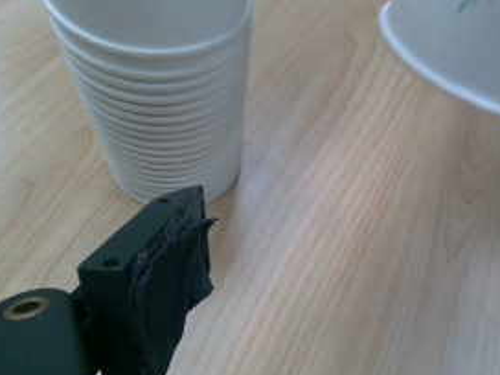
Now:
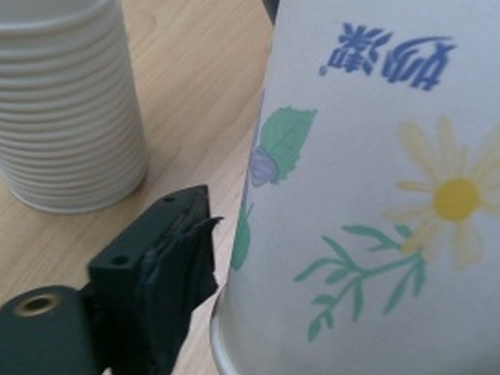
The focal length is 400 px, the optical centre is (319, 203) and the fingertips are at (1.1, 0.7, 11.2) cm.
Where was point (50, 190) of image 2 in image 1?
[160, 188]
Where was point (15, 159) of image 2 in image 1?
[134, 161]
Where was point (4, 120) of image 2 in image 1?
[132, 129]
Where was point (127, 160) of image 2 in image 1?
[228, 163]
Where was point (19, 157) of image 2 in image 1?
[138, 160]
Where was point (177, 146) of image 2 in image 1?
[266, 141]
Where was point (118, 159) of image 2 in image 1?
[221, 162]
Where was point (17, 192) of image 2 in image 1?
[127, 187]
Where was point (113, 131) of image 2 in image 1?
[222, 140]
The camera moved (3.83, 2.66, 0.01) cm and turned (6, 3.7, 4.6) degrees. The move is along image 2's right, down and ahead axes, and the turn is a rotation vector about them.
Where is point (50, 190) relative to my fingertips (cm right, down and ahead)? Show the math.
Same point in image 1: (160, 188)
Lens distortion: small
Without the rotation = (160, 188) rotated by (-6, -3.7, -4.6) degrees = (130, 244)
Disparity in x = 130 - 50 = 80 px
Pixels from centre = 130 - 319 = -189 px
Depth = (focal length · move right - pixels from centre · move ahead) / disparity = (400 · 3.83 - (-189) · 0.01) / 80 = (1532 - (-1.89)) / 80 = 1533.89 / 80 = 19.2 cm
Right of the camera ≈ -13.1 cm
Down from the camera ≈ -0.6 cm
Offset = (right, down, depth) - fingertips = (-13.1, -0.6, 19.2) - (1.1, 0.7, 11.2) = (-14.2, -1.3, 8.0) cm
Between the fingers? no
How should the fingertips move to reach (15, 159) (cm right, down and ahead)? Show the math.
Same point in image 1: (134, 161)
Lens distortion: small
Without the rotation = (134, 161) rotated by (-6, -3.7, -4.6) degrees = (101, 219)
Disparity in x = 101 - 15 = 86 px
Pixels from centre = 101 - 319 = -218 px
Depth = (focal length · move right - pixels from centre · move ahead) / disparity = (400 · 3.83 - (-218) · 0.01) / 86 = (1532 - (-2.18)) / 86 = 1534.18 / 86 = 17.8 cm
Right of the camera ≈ -13.7 cm
Down from the camera ≈ -2.0 cm
Offset = (right, down, depth) - fingertips = (-13.7, -2.0, 17.8) - (1.1, 0.7, 11.2) = (-14.8, -2.7, 6.6) cm
Between the fingers? no
